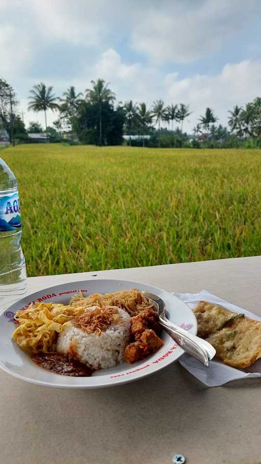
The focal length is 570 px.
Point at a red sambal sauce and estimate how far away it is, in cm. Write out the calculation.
Location: (61, 364)
Edge pixels: (31, 356), (92, 372)
Size in the image = sqrt((92 - 31)^2 + (372 - 356)^2) = 63 px
Physical size ≈ 7.2 cm
Distance from the camera = focal length * physical size / size in the image = 570 * 7.2 / 63 = 65.1 cm
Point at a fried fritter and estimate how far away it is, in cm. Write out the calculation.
Location: (212, 318)
Edge pixels: (197, 320), (242, 314)
Size in the image = sqrt((242 - 197)^2 + (320 - 314)^2) = 45 px
Physical size ≈ 6.1 cm
Distance from the camera = focal length * physical size / size in the image = 570 * 6.1 / 45 = 77.3 cm
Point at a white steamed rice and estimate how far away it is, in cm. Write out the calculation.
Location: (97, 344)
Edge pixels: (57, 349), (129, 339)
Size in the image = sqrt((129 - 57)^2 + (349 - 339)^2) = 73 px
Physical size ≈ 8.5 cm
Distance from the camera = focal length * physical size / size in the image = 570 * 8.5 / 73 = 66.4 cm
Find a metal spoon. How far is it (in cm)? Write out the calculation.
Location: (182, 334)
Edge pixels: (141, 292), (209, 361)
Size in the image = sqrt((209 - 141)^2 + (361 - 292)^2) = 97 px
Physical size ≈ 10.7 cm
Distance from the camera = focal length * physical size / size in the image = 570 * 10.7 / 97 = 62.9 cm
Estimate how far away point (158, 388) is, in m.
0.651
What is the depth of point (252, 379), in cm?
66.2
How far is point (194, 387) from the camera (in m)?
0.651
